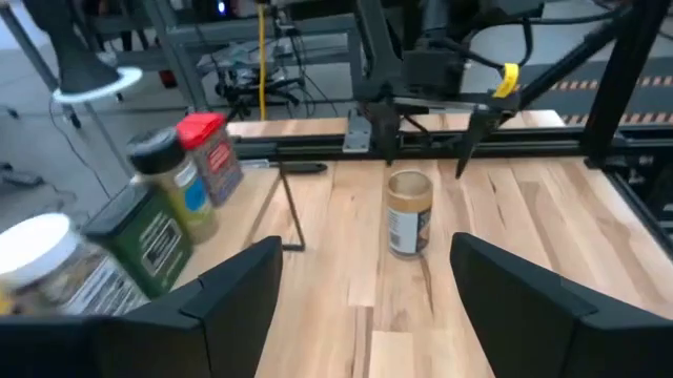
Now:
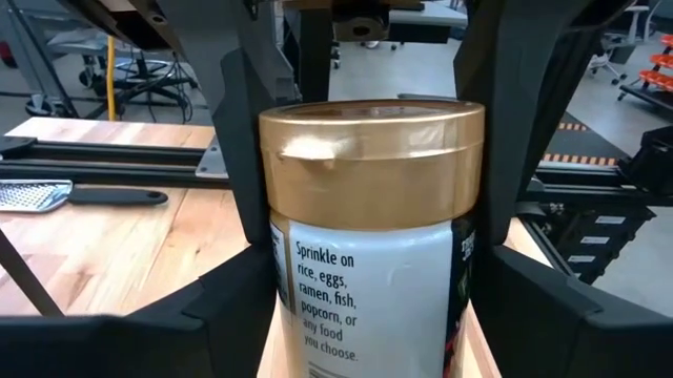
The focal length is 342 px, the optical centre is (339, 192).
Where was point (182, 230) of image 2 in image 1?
[340, 186]
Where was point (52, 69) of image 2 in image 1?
[201, 86]
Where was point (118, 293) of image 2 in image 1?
[313, 220]
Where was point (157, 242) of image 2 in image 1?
[326, 193]
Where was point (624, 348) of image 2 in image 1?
on the gripper
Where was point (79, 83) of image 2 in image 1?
[215, 94]
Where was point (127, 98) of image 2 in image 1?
[250, 101]
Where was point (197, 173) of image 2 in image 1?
[343, 150]
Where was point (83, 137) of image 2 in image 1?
[262, 132]
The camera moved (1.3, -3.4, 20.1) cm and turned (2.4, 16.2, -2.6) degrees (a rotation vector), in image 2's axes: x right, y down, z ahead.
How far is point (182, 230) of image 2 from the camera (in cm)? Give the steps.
Match in image 1: (340, 186)
Lens distortion: small
With the camera's turn undone = (340, 186) rotated by (-2.4, -16.2, 2.6) degrees = (241, 198)
Shift in x = 241 - 182 = 59 px
Pixels from centre = 241 - 339 = -98 px
Depth = (focal length × move right - pixels from centre × move ahead) / shift = (342 × 1.3 - (-98) × 20.1) / 59 = (444.6 - (-1969.8)) / 59 = 2414.4 / 59 = 40.9 cm
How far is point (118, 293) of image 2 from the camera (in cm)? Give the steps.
Match in image 1: (313, 220)
Lens distortion: small
With the camera's turn undone = (313, 220) rotated by (-2.4, -16.2, 2.6) degrees = (209, 233)
Shift in x = 209 - 118 = 91 px
Pixels from centre = 209 - 339 = -130 px
Depth = (focal length × move right - pixels from centre × move ahead) / shift = (342 × 1.3 - (-130) × 20.1) / 91 = (444.6 - (-2613)) / 91 = 3057.6 / 91 = 33.6 cm
